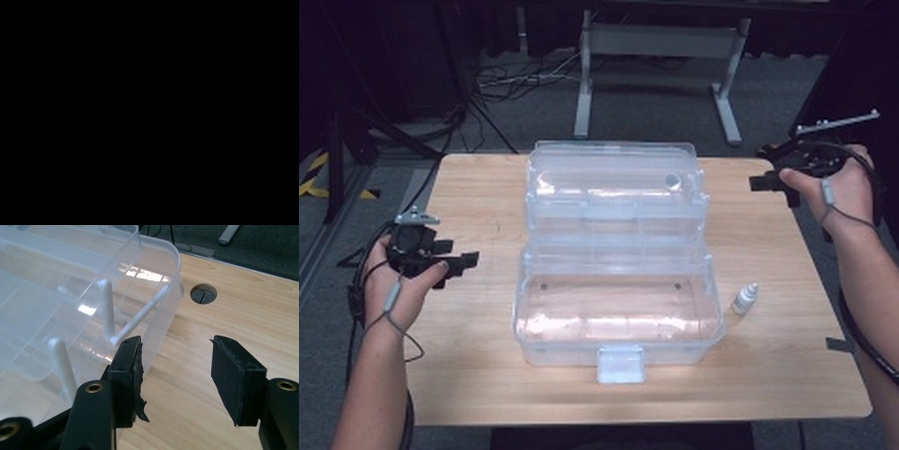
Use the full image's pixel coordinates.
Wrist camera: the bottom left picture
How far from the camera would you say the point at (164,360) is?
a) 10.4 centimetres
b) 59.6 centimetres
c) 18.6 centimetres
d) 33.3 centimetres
d
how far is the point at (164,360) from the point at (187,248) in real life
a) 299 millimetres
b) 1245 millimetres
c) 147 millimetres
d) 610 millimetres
b
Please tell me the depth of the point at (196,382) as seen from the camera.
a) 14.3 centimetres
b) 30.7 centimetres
b
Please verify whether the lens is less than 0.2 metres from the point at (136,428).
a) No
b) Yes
a
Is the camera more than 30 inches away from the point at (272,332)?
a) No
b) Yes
a
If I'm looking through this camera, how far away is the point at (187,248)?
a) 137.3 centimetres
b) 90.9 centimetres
a
